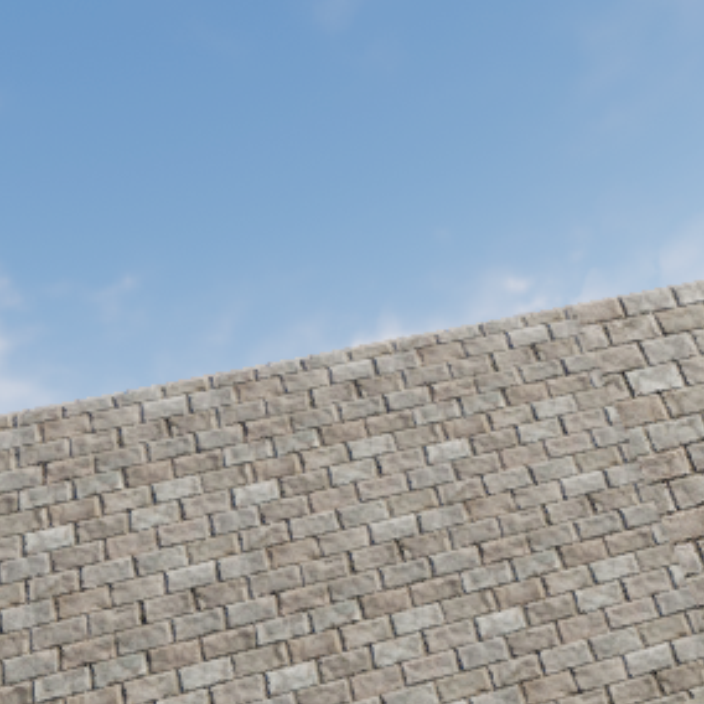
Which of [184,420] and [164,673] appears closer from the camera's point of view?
[164,673]

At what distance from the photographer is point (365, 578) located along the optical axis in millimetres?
4280

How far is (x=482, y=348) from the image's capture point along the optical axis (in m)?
5.00

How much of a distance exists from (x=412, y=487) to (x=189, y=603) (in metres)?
1.38

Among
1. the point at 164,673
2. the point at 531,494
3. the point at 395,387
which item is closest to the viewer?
the point at 164,673

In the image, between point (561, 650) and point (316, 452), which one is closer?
point (561, 650)

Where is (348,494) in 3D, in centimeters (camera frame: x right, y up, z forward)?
(-1, -84, 451)

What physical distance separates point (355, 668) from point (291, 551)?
0.71 m

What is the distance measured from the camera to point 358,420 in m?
4.74

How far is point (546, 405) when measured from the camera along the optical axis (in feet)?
15.8

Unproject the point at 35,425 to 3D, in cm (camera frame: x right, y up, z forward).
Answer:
(-181, -45, 468)

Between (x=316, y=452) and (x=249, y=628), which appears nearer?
(x=249, y=628)

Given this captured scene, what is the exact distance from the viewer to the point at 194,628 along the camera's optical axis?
4137mm

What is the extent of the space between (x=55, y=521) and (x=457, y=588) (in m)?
2.23

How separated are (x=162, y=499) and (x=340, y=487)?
1.00m

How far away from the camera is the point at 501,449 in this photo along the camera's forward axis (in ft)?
15.3

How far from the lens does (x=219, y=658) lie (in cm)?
407

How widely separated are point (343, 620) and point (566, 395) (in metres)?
1.93

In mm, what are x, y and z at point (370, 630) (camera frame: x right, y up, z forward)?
(109, -1506, 4144)

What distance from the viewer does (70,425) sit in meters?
4.68

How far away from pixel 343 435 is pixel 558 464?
4.25 feet

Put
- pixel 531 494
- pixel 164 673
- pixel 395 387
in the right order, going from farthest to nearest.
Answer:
pixel 395 387, pixel 531 494, pixel 164 673

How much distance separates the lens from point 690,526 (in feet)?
14.6
